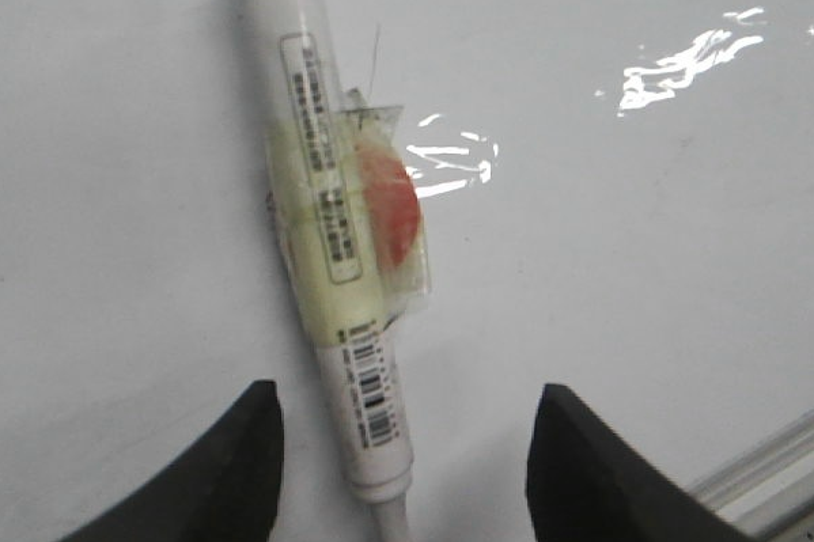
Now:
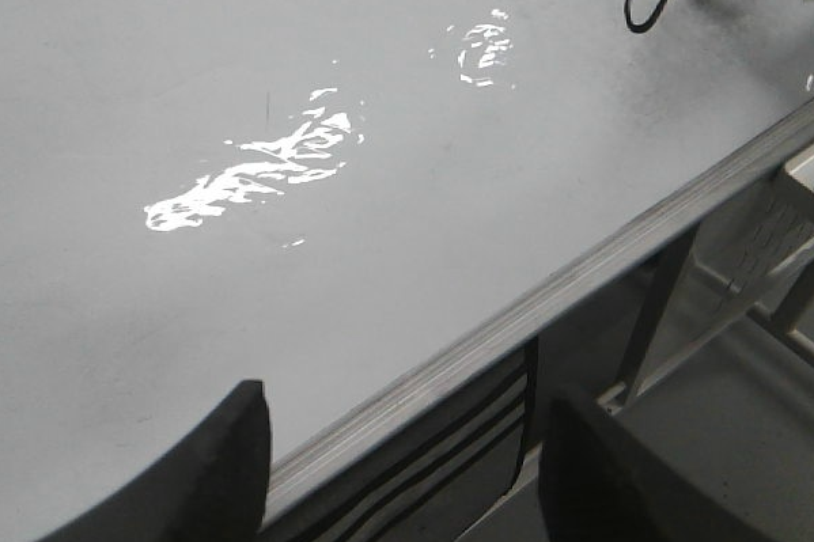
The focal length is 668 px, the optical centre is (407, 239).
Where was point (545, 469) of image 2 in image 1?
on the gripper
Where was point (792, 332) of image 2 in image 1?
out of view
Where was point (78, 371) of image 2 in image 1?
[4, 502]
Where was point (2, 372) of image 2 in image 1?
out of view
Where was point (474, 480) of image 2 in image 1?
out of view
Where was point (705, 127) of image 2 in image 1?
out of view
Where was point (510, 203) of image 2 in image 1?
[780, 252]
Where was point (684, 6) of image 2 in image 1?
out of view
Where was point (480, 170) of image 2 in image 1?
[732, 191]
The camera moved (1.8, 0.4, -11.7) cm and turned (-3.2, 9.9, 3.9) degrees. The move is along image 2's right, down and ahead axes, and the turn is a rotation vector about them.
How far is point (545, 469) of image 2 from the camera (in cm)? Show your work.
Match in image 1: it moves with the camera, so can't triangulate
Estimated depth ~ 10.9 cm
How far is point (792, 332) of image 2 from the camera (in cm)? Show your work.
Match in image 1: out of view, so can't triangulate
Estimated depth ~ 113.9 cm
